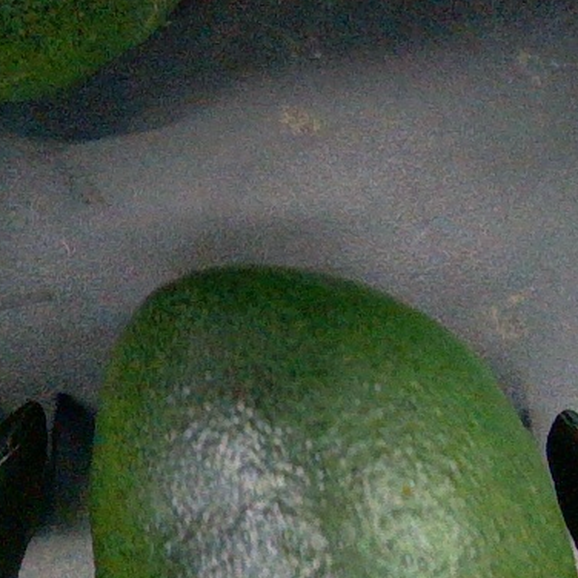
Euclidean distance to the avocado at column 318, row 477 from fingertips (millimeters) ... 41
